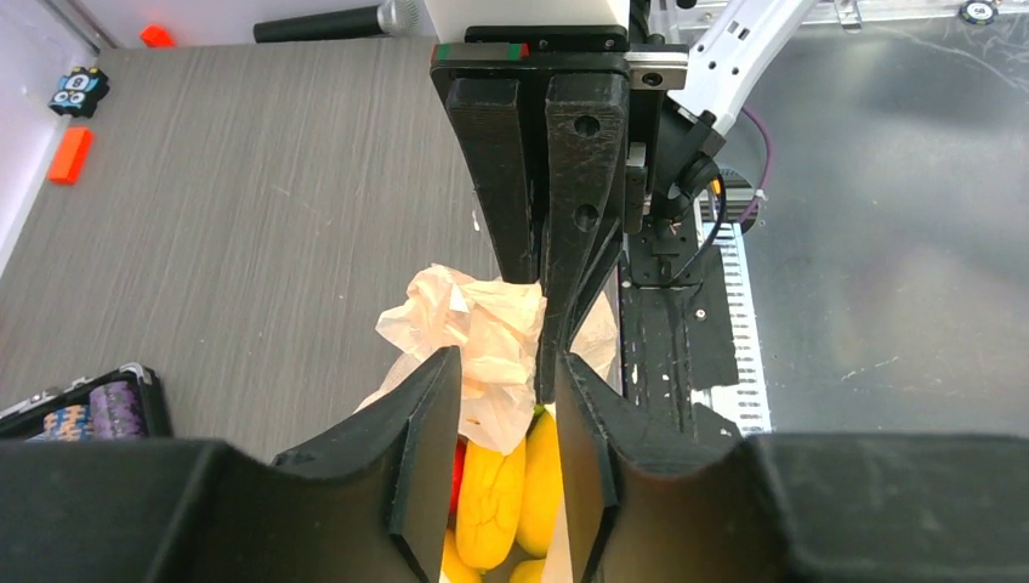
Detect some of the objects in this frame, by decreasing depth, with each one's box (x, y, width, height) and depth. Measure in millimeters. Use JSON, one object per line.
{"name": "orange block", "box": [140, 24, 36, 23], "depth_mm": 733}
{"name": "black microphone", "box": [254, 0, 166, 44], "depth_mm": 704}
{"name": "small black toy", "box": [49, 67, 60, 51], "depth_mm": 678}
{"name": "orange block", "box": [47, 126, 46, 59], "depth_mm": 642}
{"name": "black tray", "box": [0, 363, 174, 77], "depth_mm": 490}
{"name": "yellow fruit", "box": [456, 440, 69, 130], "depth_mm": 393}

